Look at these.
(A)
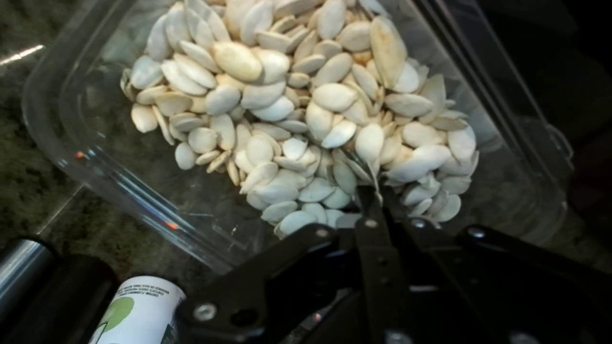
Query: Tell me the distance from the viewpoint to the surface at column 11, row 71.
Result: About 7.2 inches.
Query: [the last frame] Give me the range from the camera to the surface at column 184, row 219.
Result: About 6.6 inches.
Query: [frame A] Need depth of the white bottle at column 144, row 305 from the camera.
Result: About 9.1 inches.
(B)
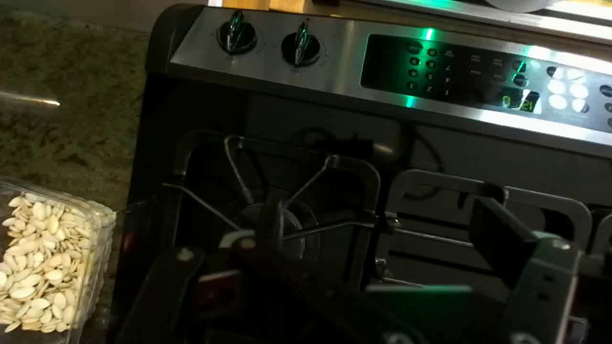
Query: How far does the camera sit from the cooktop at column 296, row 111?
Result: About 15.6 inches.
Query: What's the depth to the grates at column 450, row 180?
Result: About 14.5 inches.
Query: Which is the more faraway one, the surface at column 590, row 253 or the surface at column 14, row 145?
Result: The surface at column 14, row 145.
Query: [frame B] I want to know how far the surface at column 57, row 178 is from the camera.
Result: About 16.9 inches.
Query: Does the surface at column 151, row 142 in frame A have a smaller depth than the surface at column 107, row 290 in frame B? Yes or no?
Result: Yes.
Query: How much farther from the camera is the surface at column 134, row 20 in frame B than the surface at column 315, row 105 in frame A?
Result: 10.6 inches.
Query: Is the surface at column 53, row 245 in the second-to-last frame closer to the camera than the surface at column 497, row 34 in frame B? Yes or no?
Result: Yes.
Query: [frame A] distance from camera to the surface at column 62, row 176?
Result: About 8.5 inches.
